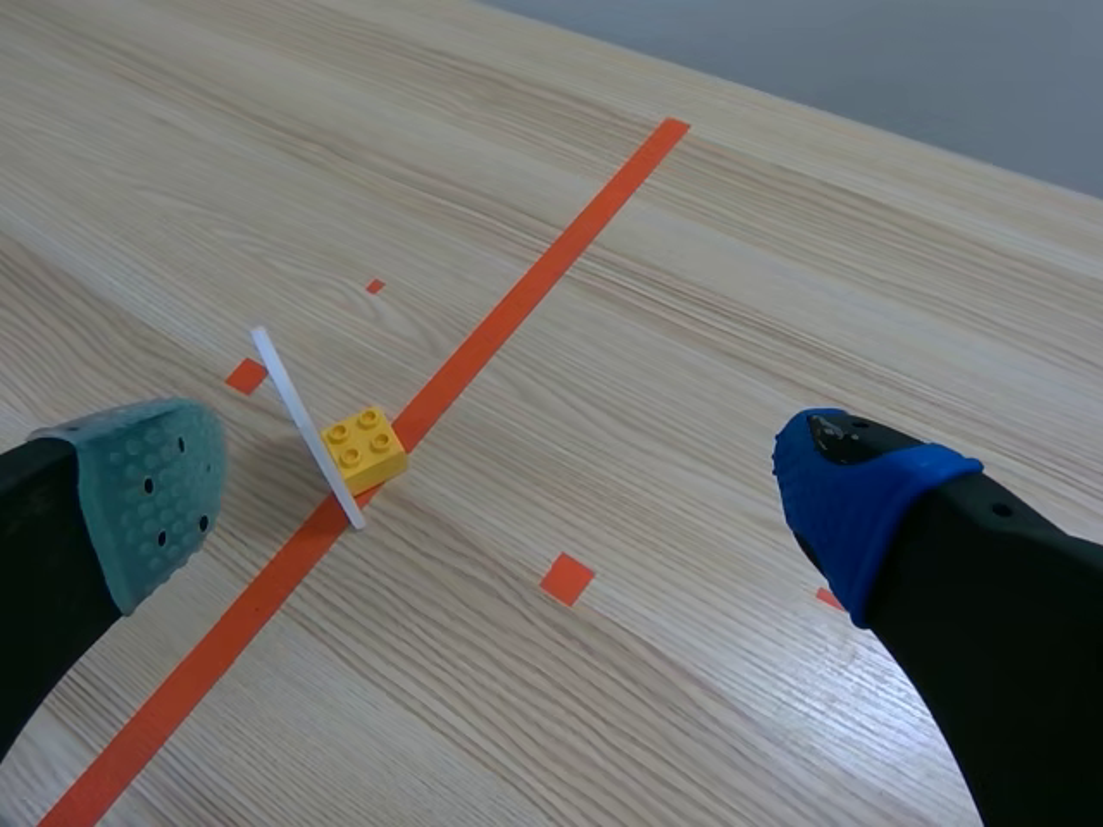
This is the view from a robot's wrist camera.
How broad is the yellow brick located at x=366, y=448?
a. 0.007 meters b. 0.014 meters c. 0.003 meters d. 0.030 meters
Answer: d
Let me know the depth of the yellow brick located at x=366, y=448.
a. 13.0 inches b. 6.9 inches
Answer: a
